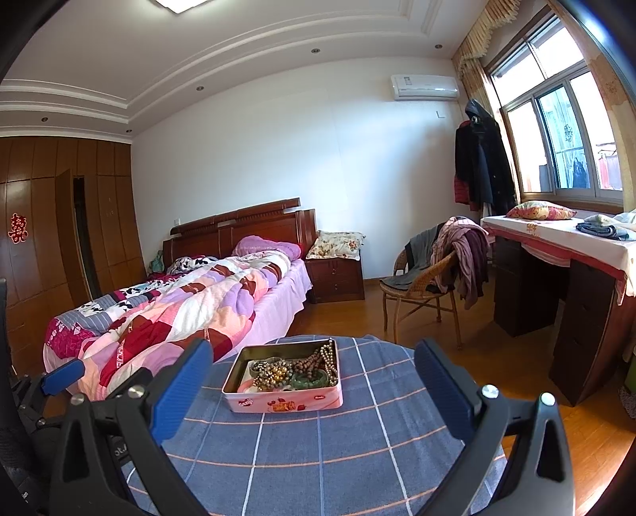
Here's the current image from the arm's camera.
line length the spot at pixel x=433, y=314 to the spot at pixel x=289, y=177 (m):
2.0
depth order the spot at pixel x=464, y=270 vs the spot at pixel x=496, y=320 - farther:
spot at pixel x=496, y=320
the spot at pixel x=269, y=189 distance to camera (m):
2.6
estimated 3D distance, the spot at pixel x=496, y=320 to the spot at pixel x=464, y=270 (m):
0.8
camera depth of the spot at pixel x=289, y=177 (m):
2.6
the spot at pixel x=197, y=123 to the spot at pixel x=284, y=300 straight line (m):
2.7
